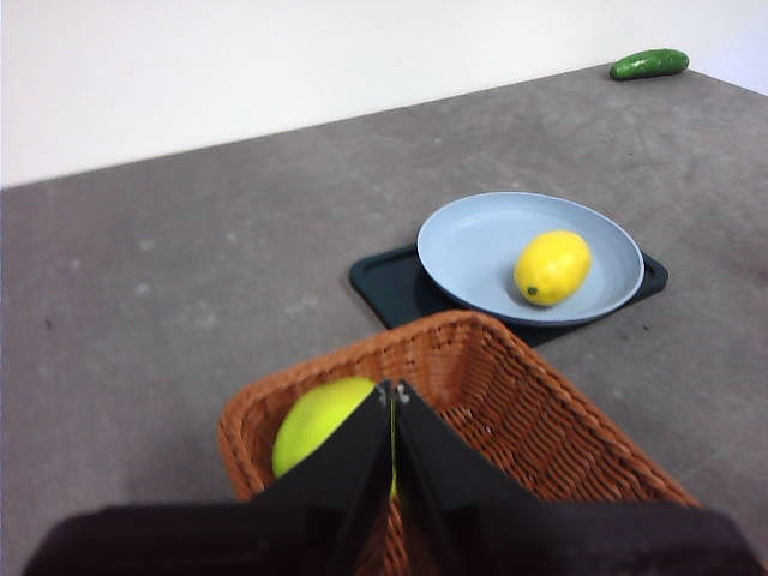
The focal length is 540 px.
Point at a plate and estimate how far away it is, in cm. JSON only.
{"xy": [471, 243], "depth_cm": 55.3}
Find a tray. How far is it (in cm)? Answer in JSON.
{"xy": [390, 279], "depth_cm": 51.0}
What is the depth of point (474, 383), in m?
0.379
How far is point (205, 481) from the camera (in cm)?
34.7
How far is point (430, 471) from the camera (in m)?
0.088
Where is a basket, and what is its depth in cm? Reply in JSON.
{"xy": [513, 407], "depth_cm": 35.5}
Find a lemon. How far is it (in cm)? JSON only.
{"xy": [553, 264], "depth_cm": 45.0}
